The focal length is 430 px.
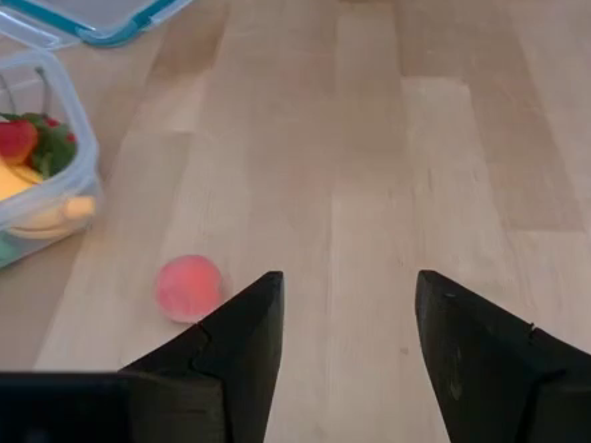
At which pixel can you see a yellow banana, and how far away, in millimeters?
[0, 174], 235 millimeters

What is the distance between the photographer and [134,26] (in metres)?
0.352

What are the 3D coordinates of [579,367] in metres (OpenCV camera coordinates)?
(0.041, 0.021, 0.060)

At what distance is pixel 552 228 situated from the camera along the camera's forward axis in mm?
233

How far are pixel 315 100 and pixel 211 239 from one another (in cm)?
12.7

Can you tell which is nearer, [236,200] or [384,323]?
[384,323]

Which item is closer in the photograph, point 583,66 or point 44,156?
point 44,156

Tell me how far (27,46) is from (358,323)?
348 millimetres

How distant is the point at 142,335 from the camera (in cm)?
21.5

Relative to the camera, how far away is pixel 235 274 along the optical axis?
23.1 cm

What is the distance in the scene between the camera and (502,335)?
2.74 inches

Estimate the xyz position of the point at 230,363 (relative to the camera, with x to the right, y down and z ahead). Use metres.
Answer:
(-0.009, 0.020, 0.063)

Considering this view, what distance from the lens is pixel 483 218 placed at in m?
0.240

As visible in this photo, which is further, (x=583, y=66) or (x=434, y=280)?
(x=583, y=66)

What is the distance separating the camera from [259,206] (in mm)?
255

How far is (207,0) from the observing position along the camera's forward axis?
1.254 ft

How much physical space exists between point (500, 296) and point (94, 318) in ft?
0.675

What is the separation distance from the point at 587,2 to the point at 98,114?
1.324 feet
